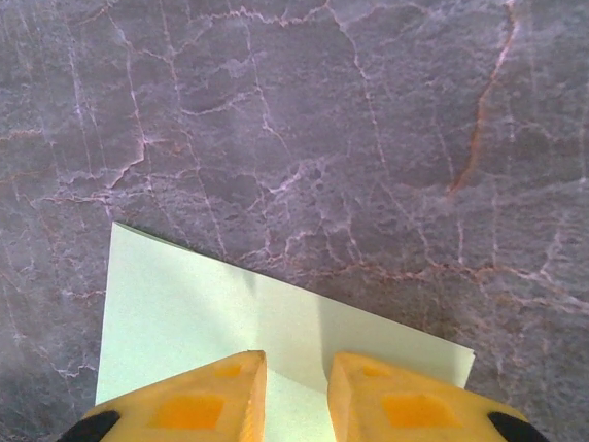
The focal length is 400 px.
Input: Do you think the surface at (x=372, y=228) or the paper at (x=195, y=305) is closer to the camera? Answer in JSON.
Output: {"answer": "surface at (x=372, y=228)"}
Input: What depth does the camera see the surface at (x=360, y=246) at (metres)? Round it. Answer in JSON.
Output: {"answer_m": 0.08}
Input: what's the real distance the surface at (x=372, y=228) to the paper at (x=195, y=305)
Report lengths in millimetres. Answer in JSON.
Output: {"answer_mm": 53}
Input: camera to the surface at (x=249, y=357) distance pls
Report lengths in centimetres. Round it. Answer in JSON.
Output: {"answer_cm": 9}
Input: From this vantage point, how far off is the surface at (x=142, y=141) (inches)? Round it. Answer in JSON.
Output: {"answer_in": 4}
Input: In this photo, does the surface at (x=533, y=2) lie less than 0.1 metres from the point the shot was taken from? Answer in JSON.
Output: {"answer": true}
